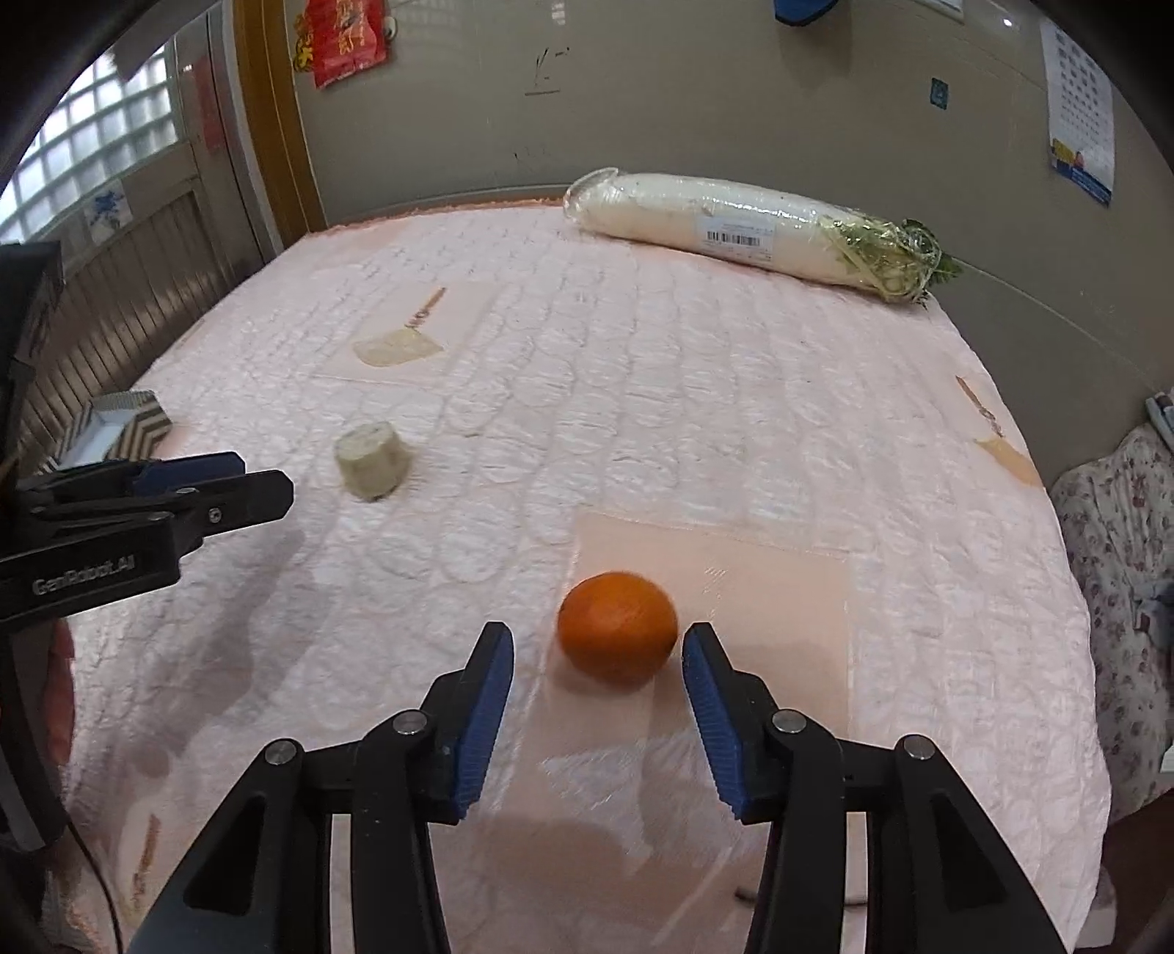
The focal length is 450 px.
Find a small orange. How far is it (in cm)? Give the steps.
Location: (617, 621)
Edge pixels: (564, 600), (670, 653)
Size in the image = sqrt((670 - 564)^2 + (653 - 600)^2) = 119 px
Real size ≈ 3.2 cm
Depth = focal length * real size / size in the image = 450 * 3.2 / 119 = 12.1 cm
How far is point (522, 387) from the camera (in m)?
0.222
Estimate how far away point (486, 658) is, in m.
0.097
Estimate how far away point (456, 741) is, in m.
0.072
